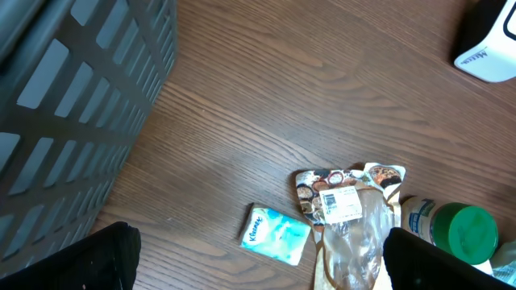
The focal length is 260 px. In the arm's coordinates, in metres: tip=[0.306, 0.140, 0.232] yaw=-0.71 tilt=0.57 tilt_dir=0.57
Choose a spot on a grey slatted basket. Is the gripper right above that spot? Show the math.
Grey slatted basket: at (89, 59)
Where the gripper would land: (223, 188)
Offset right in the picture ≈ -0.077 m
Offset up in the picture ≈ 0.079 m
Picture right, in the arm's axes = (cos(yaw), sin(yaw)) = (cos(-0.71), sin(-0.71)) = (0.758, -0.652)
Picture up, in the arm's axes = (-sin(yaw), cos(yaw)) = (0.652, 0.758)
Move = offset right × picture right + offset up × picture up = -0.077 × (0.758, -0.652) + 0.079 × (0.652, 0.758) = (-0.007, 0.110) m
New position = tip + move = (0.306, 0.140) + (-0.007, 0.110) = (0.299, 0.250) m
Distance to move = √((-0.007)² + 0.110²) = 0.110 m
Lined up (within 0.02 m)? 0.110 ≥ 0.02, so no
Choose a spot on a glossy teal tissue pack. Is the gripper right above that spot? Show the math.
Glossy teal tissue pack: at (275, 234)
Where the gripper would land: (223, 188)
Offset right in the picture ≈ 0.061 m
Offset up in the picture ≈ -0.052 m
Picture right, in the arm's axes = (cos(yaw), sin(yaw)) = (cos(-0.71), sin(-0.71)) = (0.758, -0.652)
Picture up, in the arm's axes = (-sin(yaw), cos(yaw)) = (0.652, 0.758)
Move = offset right × picture right + offset up × picture up = 0.061 × (0.758, -0.652) + (-0.052) × (0.652, 0.758) = (0.012, -0.079) m
New position = tip + move = (0.306, 0.140) + (0.012, -0.079) = (0.318, 0.061) m
Distance to move = √(0.012² + (-0.079)²) = 0.080 m
Lined up (within 0.02 m)? 0.080 ≥ 0.02, so no
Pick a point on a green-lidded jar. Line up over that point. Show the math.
Green-lidded jar: at (455, 225)
Where the gripper would land: (223, 188)
Offset right in the picture ≈ 0.254 m
Offset up in the picture ≈ -0.038 m
Picture right, in the arm's axes = (cos(yaw), sin(yaw)) = (cos(-0.71), sin(-0.71)) = (0.758, -0.652)
Picture up, in the arm's axes = (-sin(yaw), cos(yaw)) = (0.652, 0.758)
Move = offset right × picture right + offset up × picture up = 0.254 × (0.758, -0.652) + (-0.038) × (0.652, 0.758) = (0.168, -0.194) m
New position = tip + move = (0.306, 0.140) + (0.168, -0.194) = (0.474, -0.054) m
Distance to move = √(0.168² + (-0.194)²) = 0.257 m
Lined up already (within 0.02 m)? 0.257 ≥ 0.02, so no
